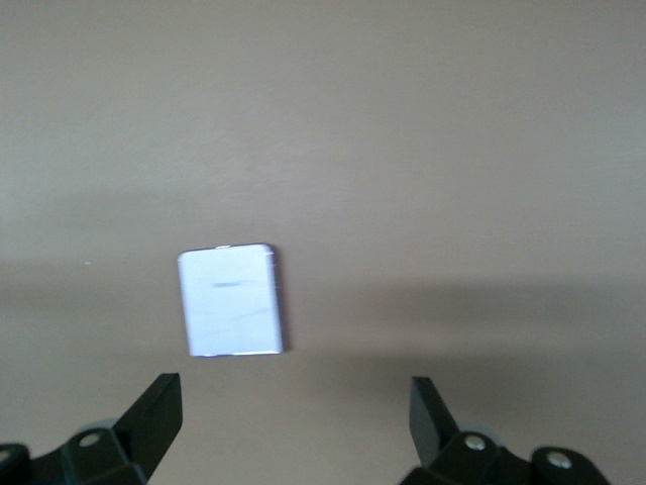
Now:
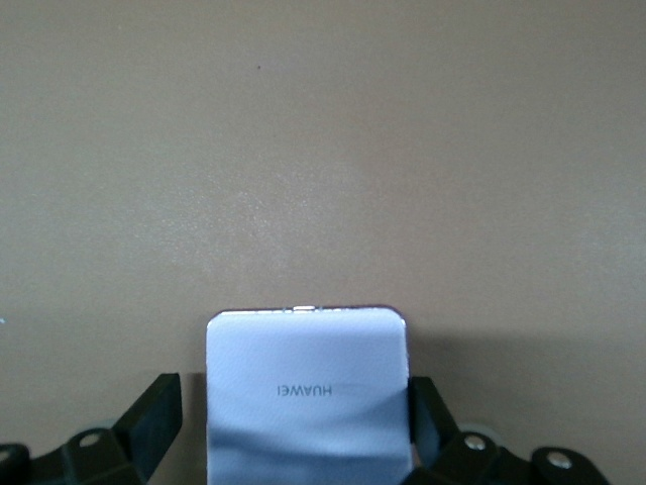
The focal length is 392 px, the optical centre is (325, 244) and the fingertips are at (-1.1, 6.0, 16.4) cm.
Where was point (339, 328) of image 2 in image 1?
[238, 256]
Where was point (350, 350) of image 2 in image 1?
[245, 266]
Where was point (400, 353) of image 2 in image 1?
[267, 266]
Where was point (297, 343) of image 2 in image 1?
[219, 264]
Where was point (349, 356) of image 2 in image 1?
[244, 269]
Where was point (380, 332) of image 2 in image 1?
[257, 257]
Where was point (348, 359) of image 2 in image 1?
[244, 270]
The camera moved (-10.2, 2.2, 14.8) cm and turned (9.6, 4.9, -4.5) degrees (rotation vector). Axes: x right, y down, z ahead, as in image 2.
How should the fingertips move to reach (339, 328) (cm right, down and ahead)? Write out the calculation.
Same point in image 1: (238, 256)
Lens distortion: small
Without the rotation = (238, 256) rotated by (-9.6, -4.9, 4.5) degrees = (197, 315)
Disparity in x = 197 - 339 = -142 px
Pixels from centre = 197 - 325 = -128 px
Depth = (focal length * move right - pixels from centre * move ahead) / disparity = (392 * (-10.2) - (-128) * 14.8) / (-142) = (-3998.4 - (-1894.4)) / (-142) = -2104 / (-142) = 14.8 cm
Right of the camera = (x - centre x) * depth / focal length = (339 - 325) * 14.8 / 392 = 0.5 cm
Down from the camera = (y - centre y) * depth / focal length = (328 - 244) * 14.8 / 392 = 3.2 cm
From the fingertips = (right, down, depth) - fingertips = (0.5, 3.2, 14.8) - (-1.1, 6.0, 16.4) = (1.6, -2.8, -1.6) cm
Between the fingers? no
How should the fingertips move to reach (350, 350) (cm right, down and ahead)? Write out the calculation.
Same point in image 1: (245, 266)
Lens distortion: small
Without the rotation = (245, 266) rotated by (-9.6, -4.9, 4.5) degrees = (203, 326)
Disparity in x = 203 - 350 = -147 px
Pixels from centre = 203 - 325 = -122 px
Depth = (focal length * move right - pixels from centre * move ahead) / disparity = (392 * (-10.2) - (-122) * 14.8) / (-147) = (-3998.4 - (-1805.6)) / (-147) = -2192.8 / (-147) = 14.9 cm
Right of the camera = (x - centre x) * depth / focal length = (350 - 325) * 14.9 / 392 = 1.0 cm
Down from the camera = (y - centre y) * depth / focal length = (350 - 244) * 14.9 / 392 = 4.0 cm
From the fingertips = (right, down, depth) - fingertips = (1.0, 4.0, 14.9) - (-1.1, 6.0, 16.4) = (2.1, -2.0, -1.5) cm
Between the fingers? no
